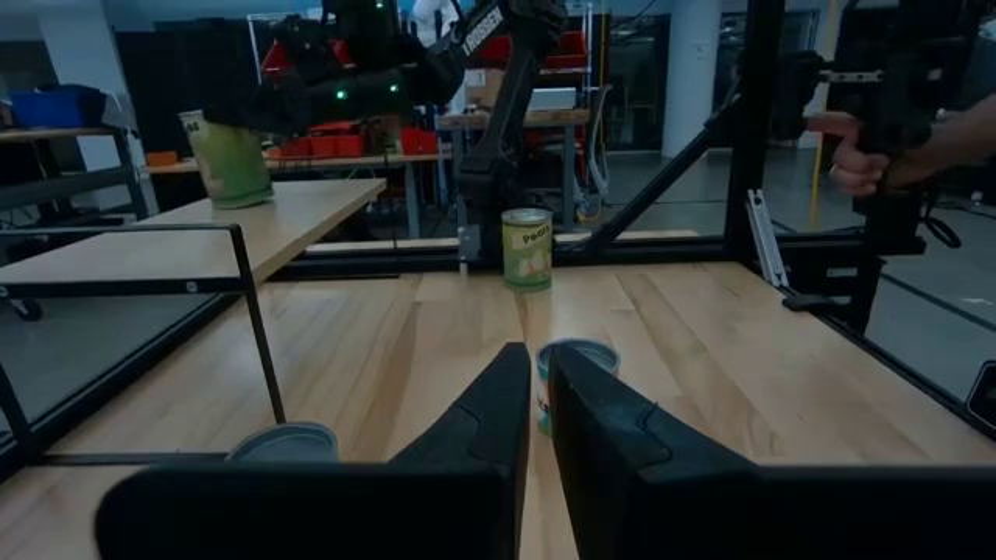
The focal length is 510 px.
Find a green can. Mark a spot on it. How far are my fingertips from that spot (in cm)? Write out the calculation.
Where the fingertips would meet: at (547, 372), depth ≈ 11.0 cm
Green can: at (226, 145), depth ≈ 52.0 cm
Forward = object depth - fingertip depth = 52.0 - 11.0 = 41.0 cm
Right of the fingertips ≈ -29.6 cm
Down from the fingertips ≈ -16.4 cm
Total distance = √(forward² + right² + down²) = √(41.0² + (-29.6)² + (-16.4)²) = 53.2 cm
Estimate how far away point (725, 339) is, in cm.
53.0
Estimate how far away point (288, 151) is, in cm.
288.8
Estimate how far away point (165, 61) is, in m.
3.923
